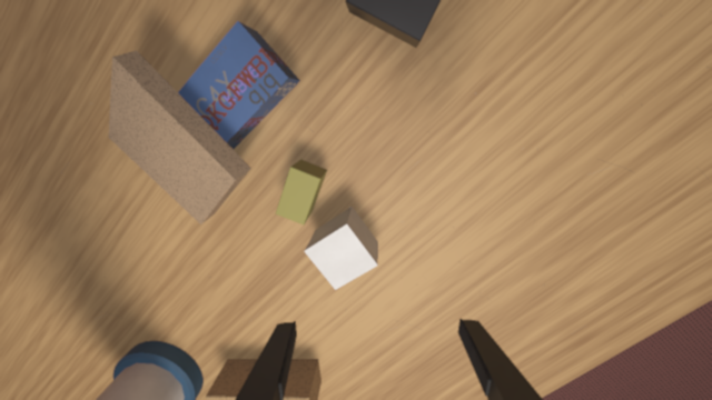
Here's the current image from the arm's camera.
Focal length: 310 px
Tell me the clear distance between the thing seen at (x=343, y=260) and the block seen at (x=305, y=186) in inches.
0.6
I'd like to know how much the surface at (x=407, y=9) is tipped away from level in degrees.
0
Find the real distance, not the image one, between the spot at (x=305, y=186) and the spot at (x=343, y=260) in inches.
2.5
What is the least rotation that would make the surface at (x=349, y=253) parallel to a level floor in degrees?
0
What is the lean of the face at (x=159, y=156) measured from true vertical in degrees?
59
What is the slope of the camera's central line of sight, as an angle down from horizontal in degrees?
71
